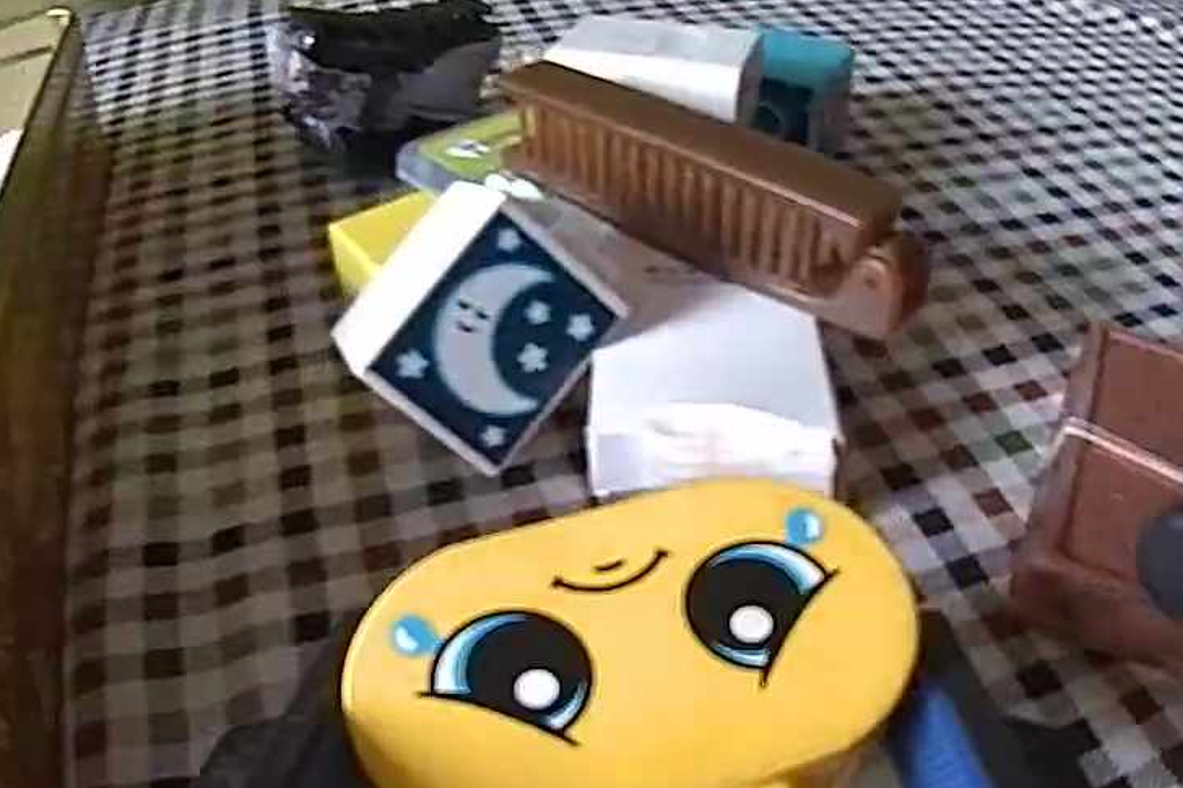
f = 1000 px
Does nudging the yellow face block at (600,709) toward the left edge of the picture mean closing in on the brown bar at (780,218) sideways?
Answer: no
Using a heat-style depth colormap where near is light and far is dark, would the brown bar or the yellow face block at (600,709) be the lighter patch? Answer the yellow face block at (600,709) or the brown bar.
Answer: the yellow face block
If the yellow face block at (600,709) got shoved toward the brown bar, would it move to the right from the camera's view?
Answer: yes
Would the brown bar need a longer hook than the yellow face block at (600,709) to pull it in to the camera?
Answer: yes
